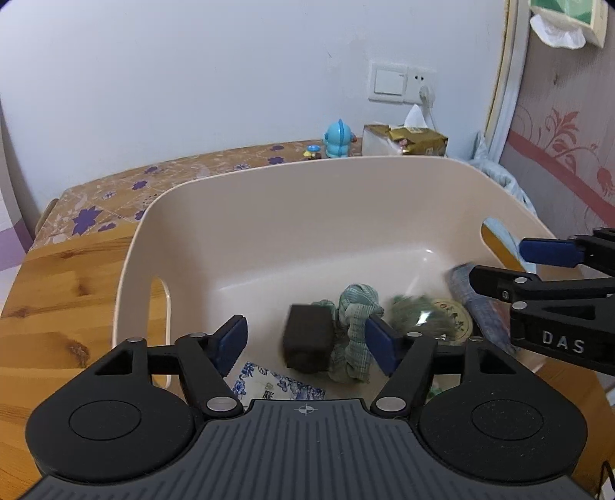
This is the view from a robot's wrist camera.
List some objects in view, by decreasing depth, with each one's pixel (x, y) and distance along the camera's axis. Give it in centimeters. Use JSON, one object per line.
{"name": "white light switch", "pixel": [387, 82], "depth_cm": 50.5}
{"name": "small yellow blue toy", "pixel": [313, 152], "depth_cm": 47.6}
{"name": "blue toy figurine", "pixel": [337, 140], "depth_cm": 47.0}
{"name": "beige plastic bin", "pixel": [255, 244], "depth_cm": 26.0}

